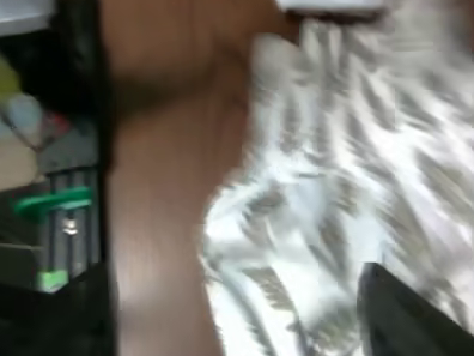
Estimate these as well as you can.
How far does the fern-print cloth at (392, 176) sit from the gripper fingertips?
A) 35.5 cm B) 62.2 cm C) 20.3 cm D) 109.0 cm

A)

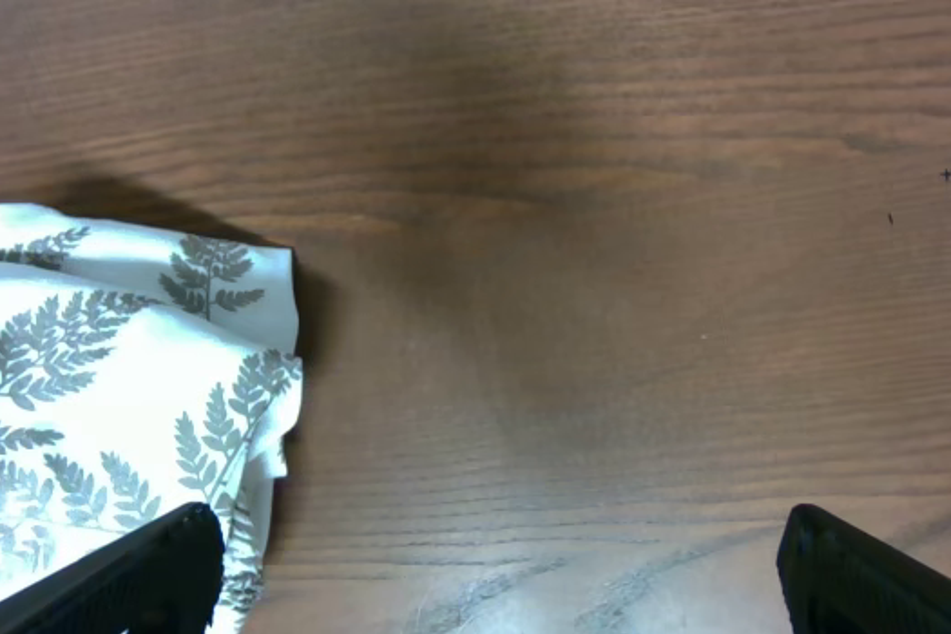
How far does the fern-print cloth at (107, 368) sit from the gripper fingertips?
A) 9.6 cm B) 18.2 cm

B)

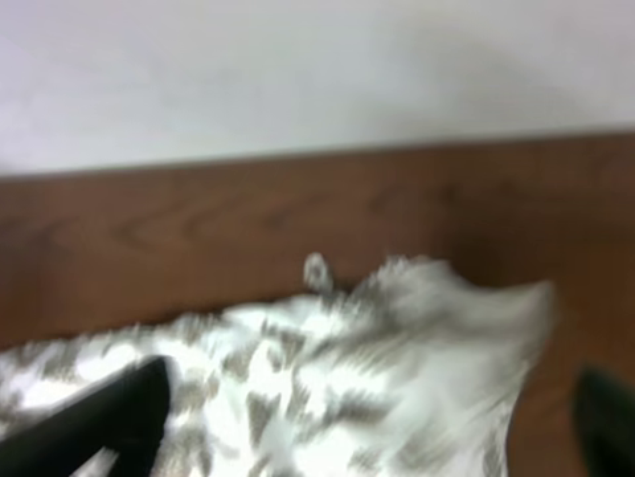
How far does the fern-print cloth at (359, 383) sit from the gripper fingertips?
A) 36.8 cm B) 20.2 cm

A)

